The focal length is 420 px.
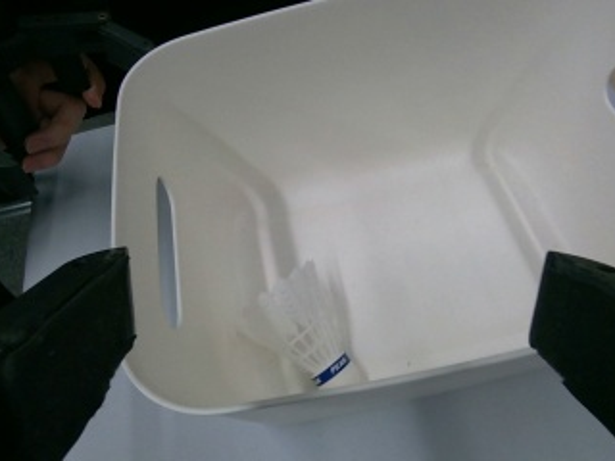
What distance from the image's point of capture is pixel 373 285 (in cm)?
29.3

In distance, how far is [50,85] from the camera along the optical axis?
0.922ft

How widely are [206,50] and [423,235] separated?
190 mm

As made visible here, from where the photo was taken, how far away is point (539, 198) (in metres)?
0.299

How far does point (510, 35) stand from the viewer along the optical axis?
9.94 inches

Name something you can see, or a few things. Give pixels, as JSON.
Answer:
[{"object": "shuttlecock", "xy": [310, 323]}]

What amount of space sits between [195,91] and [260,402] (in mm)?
174

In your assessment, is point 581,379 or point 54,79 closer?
point 581,379

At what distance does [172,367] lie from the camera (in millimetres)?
168

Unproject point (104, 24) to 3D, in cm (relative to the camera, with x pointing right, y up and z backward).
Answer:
(-11.7, 11.9, -23.4)

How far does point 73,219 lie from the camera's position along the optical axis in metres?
0.340

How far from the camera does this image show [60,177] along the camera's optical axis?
0.361 meters

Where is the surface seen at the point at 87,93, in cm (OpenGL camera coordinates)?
(-14.5, 9.1, -26.7)

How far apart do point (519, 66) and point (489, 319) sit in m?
0.164

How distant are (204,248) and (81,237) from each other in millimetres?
141

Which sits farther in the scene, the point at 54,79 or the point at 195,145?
the point at 54,79

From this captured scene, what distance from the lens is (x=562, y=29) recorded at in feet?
0.810

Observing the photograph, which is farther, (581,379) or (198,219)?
(198,219)
